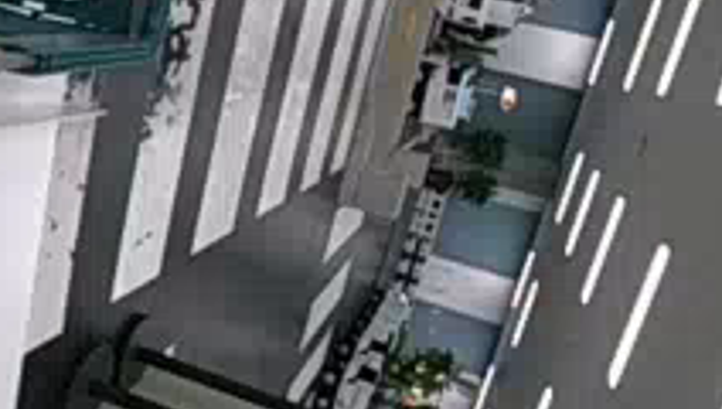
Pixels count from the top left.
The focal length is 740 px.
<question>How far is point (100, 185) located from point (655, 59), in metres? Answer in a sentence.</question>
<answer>The distance is about 8.38 meters.</answer>
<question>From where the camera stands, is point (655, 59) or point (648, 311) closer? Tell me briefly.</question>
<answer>Point (648, 311).</answer>
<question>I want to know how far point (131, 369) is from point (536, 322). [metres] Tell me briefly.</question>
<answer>~9.46 meters</answer>
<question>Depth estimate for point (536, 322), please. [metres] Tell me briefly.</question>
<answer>Depth: 11.67 meters.</answer>
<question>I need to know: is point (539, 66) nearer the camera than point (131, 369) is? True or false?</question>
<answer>false</answer>
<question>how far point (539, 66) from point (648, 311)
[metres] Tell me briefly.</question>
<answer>Straight line: 9.55 meters.</answer>
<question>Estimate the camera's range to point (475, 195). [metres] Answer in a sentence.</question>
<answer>Its depth is about 15.47 meters.</answer>
